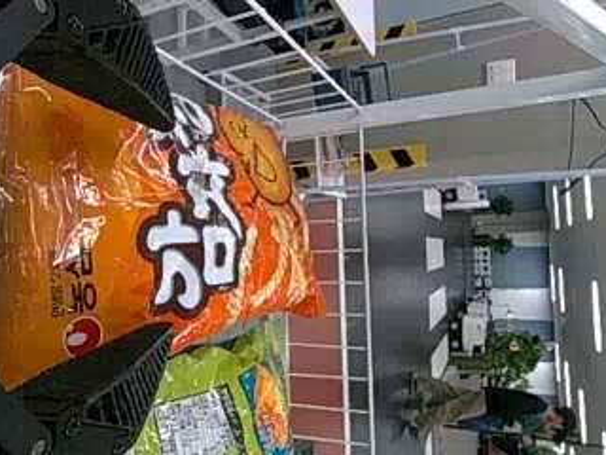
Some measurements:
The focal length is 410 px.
Question: Depth estimate for the orange bag at (122, 218), please. No need to be exact. Use a full sentence.
Answer: The orange bag at (122, 218) has a depth from the camera of 180 mm.

Question: camera to the spot at (205, 410) distance pls
No need to be exact. Use a full sentence.
Answer: The spot at (205, 410) has a depth from the camera of 239 mm.

Question: closer to camera: the spot at (2, 175) or the spot at (349, 74)? Use a full sentence.
Answer: From the camera's viewpoint, the closer of the spot at (2, 175) and the spot at (349, 74) is the spot at (2, 175).

Question: If you stretched a string from the orange bag at (122, 218) straight to the spot at (110, 209), how long would it be? No need to be exact. Use a full sentence.
Answer: A straight line from the orange bag at (122, 218) to the spot at (110, 209) would be 6 mm long.

Question: Tell me the distance between the camera and the spot at (110, 209). No need to be exact. Use a full sentence.
Answer: The range from the camera to the spot at (110, 209) is 177 mm.

